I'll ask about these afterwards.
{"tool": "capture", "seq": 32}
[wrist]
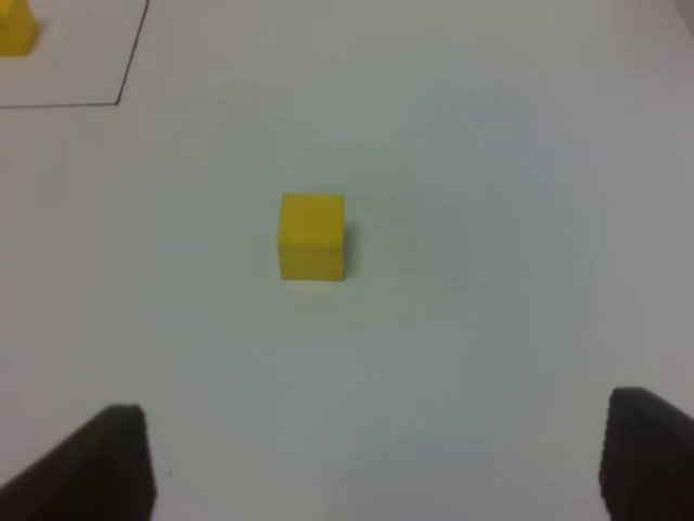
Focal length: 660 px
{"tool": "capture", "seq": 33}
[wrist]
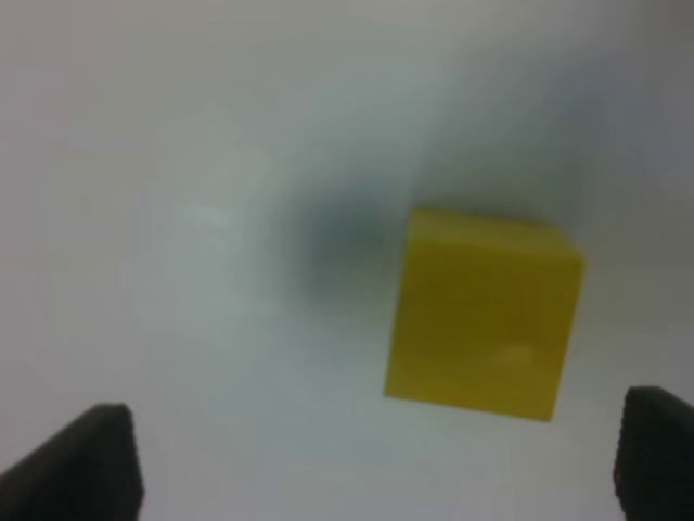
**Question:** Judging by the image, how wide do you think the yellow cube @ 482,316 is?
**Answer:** I'd put it at 3.7 cm.

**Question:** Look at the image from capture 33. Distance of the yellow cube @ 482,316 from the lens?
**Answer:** 14.2 cm, roughly.

